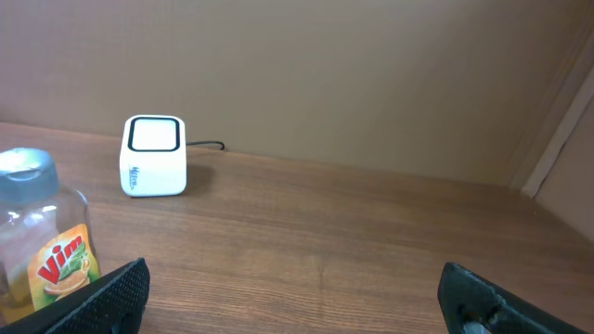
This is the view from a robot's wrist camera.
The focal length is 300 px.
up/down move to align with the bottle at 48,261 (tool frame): down by 6.9 centimeters
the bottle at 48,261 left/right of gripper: left
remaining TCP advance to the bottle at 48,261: 8.2 centimeters
